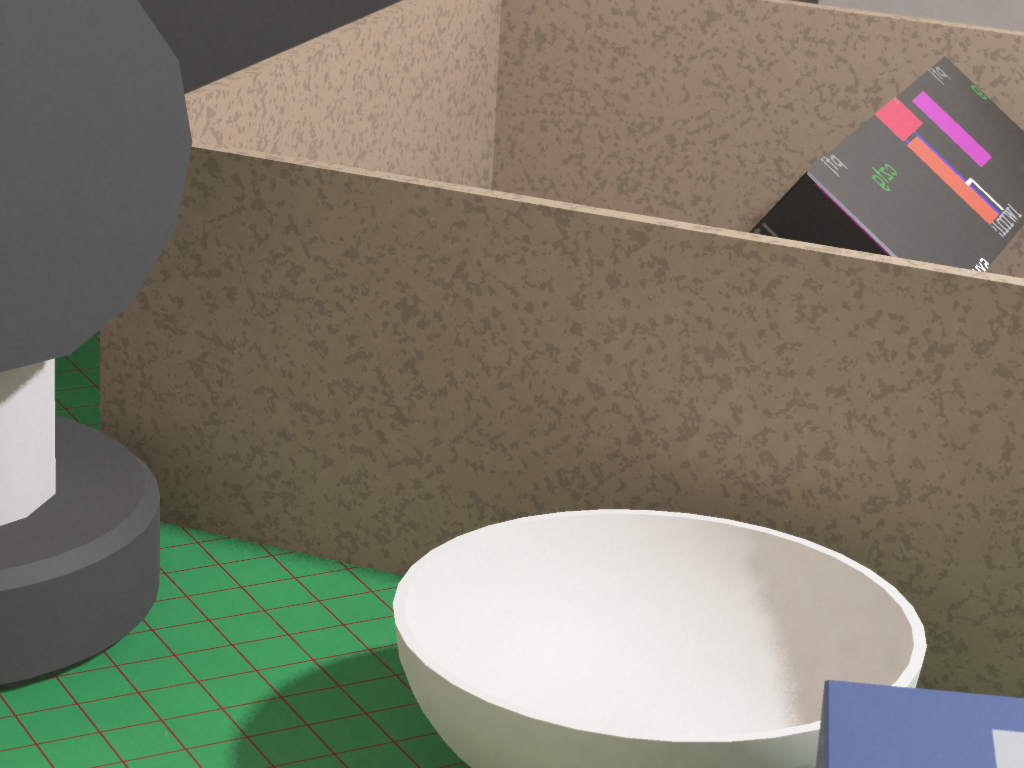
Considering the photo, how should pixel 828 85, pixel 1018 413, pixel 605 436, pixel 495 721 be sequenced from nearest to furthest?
pixel 495 721 < pixel 1018 413 < pixel 605 436 < pixel 828 85

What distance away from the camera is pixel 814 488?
72.4cm

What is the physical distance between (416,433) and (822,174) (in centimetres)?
14.8

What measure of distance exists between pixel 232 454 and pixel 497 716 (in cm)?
20.6

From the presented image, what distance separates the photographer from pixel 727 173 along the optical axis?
3.355ft

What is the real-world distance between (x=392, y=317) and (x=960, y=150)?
235 millimetres

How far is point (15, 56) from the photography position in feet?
2.151

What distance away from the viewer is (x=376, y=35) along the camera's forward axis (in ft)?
3.059

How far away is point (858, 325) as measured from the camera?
27.76 inches

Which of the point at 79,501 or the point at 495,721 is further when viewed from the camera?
the point at 79,501

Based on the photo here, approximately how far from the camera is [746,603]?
716 millimetres

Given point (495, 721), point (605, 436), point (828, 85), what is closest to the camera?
point (495, 721)

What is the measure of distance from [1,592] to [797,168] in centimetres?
42.5

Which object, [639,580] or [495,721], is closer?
[495,721]

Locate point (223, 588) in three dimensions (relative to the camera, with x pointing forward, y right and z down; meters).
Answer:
(0.769, -0.084, 0.059)

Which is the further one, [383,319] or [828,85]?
[828,85]

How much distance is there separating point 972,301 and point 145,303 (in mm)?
249

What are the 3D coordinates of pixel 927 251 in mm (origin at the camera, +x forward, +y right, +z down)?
(812, 127, -41)

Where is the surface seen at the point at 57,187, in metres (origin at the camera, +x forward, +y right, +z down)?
(0.677, -0.116, -0.050)

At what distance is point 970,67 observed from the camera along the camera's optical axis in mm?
973

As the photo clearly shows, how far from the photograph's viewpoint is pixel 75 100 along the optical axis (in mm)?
674

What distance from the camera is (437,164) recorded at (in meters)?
1.006

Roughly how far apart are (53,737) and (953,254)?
0.320m
